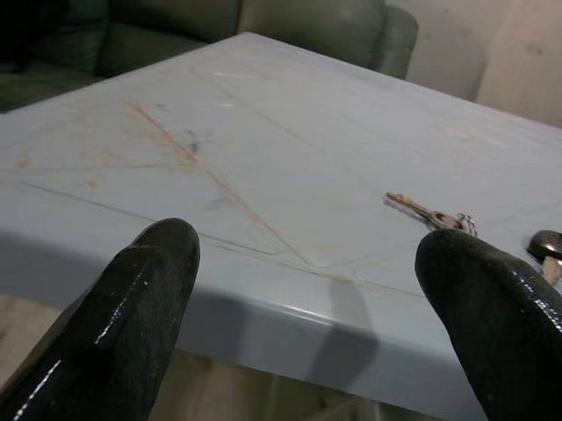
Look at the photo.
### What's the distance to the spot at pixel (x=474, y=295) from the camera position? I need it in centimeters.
7.8 cm

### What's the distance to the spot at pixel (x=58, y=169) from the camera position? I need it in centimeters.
18.8 cm

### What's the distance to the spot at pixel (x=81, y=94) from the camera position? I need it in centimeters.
27.9 cm

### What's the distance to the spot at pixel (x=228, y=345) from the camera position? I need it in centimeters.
15.9 cm

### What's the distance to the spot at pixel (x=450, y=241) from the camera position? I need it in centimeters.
9.0 cm

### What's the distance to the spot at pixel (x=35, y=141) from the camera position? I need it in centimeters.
20.5 cm

